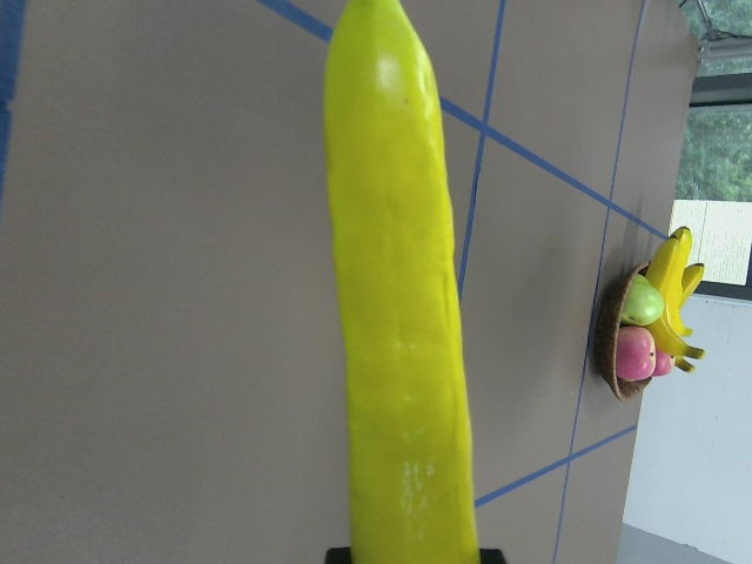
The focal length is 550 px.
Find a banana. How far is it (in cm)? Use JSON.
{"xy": [390, 206], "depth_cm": 13.7}
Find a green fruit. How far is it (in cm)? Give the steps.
Pixel: (643, 308)
Edge pixels: (637, 325), (651, 285)
Span in the image = √((651 − 637)² + (325 − 285)²) = 42 px
True span ≈ 6.5 cm
Depth = focal length × true span ÷ span in the image = 550 × 6.5 ÷ 42 = 85.1 cm
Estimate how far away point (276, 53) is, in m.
0.336
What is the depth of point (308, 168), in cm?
36.8
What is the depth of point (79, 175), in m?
0.260
